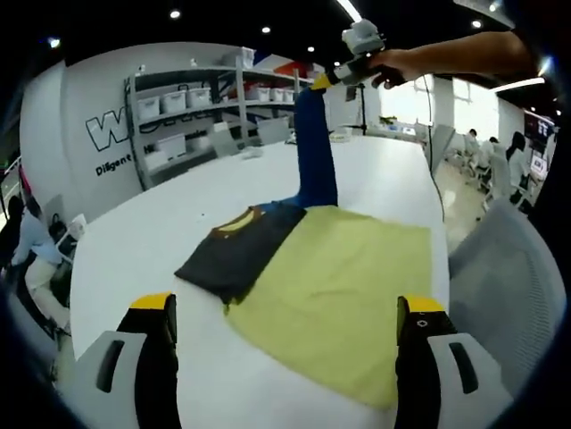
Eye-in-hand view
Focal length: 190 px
lens-to-point at (365, 369) distance: 0.14 metres.
lens-to-point at (313, 361) distance: 0.16 metres.
lens-to-point at (201, 75) distance: 1.90 metres.
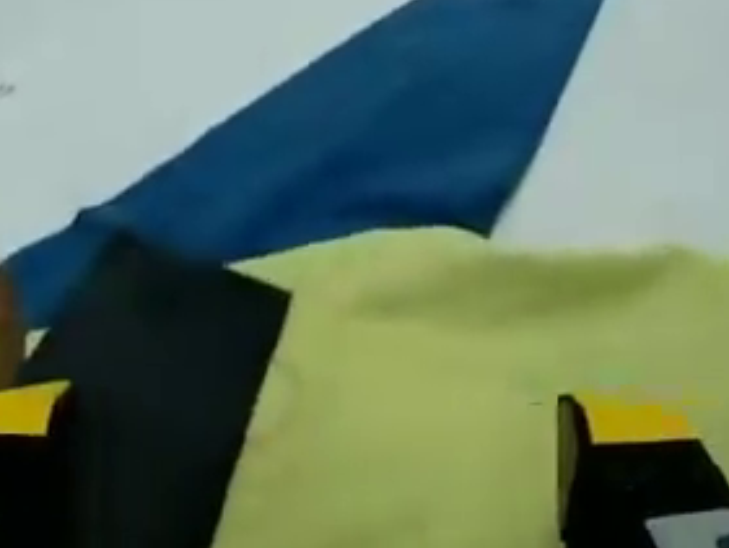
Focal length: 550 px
lens-to-point at (424, 105) distance: 0.26 metres.
lens-to-point at (162, 214) distance: 0.23 metres.
lens-to-point at (665, 201) distance: 0.22 metres.
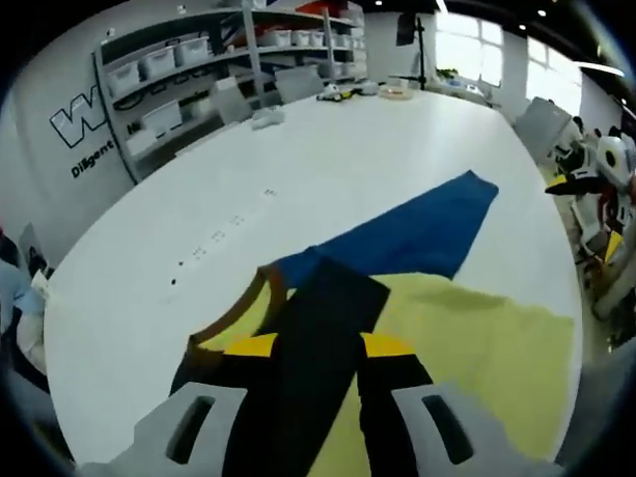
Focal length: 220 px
lens-to-point at (493, 180) distance: 0.36 metres.
lens-to-point at (310, 162) distance: 0.47 metres.
lens-to-point at (177, 202) distance: 0.43 metres.
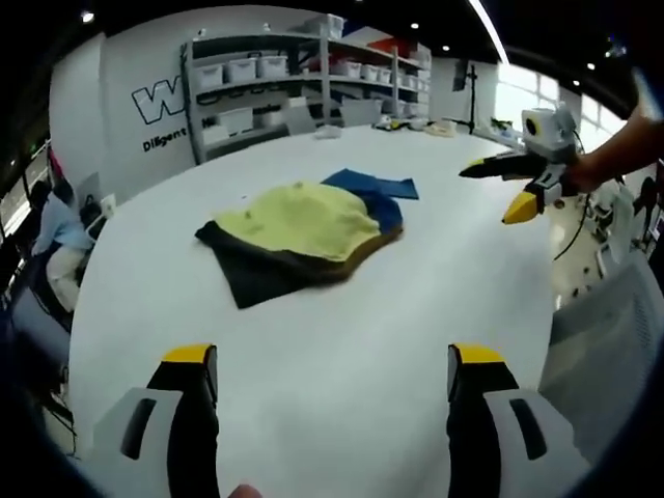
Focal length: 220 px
lens-to-point at (388, 129) distance: 1.16 metres.
lens-to-point at (426, 111) distance: 3.92 metres.
lens-to-point at (160, 285) distance: 0.25 metres.
